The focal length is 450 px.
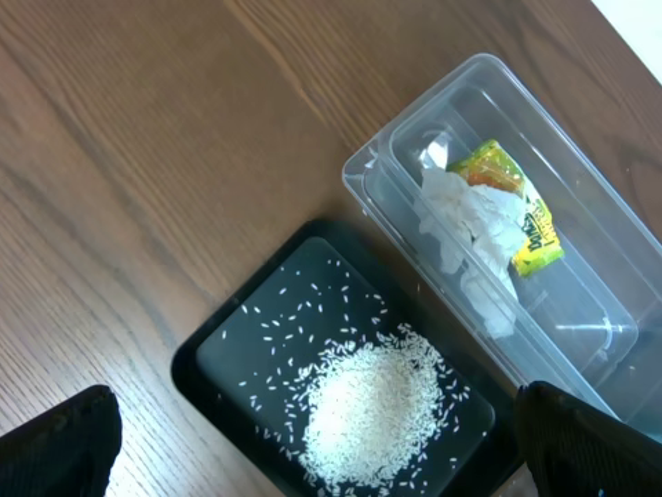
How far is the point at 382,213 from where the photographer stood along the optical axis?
0.428 m

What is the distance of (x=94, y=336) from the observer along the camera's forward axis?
0.366 meters

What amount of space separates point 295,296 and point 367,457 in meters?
0.156

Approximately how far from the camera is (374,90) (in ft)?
1.469

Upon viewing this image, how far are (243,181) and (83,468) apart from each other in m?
0.346

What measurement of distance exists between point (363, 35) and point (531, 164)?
0.686 feet

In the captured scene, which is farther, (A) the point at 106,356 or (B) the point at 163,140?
(B) the point at 163,140

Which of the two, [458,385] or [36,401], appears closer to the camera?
[36,401]

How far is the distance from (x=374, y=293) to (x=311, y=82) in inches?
8.37

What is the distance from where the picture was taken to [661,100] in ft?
1.709

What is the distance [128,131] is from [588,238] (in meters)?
0.436

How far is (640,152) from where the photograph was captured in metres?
0.505

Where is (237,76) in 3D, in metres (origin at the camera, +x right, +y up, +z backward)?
(-0.089, 0.163, -0.422)

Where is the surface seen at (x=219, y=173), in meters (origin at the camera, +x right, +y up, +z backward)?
(-0.102, 0.069, -0.406)

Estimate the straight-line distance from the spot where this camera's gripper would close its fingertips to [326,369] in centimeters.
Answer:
31.3

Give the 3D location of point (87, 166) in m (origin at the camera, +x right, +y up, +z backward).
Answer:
(-0.214, 0.072, -0.384)

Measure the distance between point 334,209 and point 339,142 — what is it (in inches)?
2.59

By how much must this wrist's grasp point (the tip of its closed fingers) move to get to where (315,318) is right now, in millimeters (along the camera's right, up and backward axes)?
(-10, -29, -308)

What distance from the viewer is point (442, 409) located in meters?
0.415

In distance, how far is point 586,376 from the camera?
1.464 ft

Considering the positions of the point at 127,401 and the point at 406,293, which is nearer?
the point at 127,401

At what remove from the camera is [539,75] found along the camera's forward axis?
0.492 meters

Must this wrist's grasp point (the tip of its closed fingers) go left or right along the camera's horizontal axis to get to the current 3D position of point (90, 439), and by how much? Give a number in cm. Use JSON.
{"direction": "left", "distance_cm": 4.1}

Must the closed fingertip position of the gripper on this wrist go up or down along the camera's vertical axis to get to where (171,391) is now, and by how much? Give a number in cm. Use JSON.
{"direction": "down", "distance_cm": 8.7}

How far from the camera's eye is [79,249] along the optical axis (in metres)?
0.373
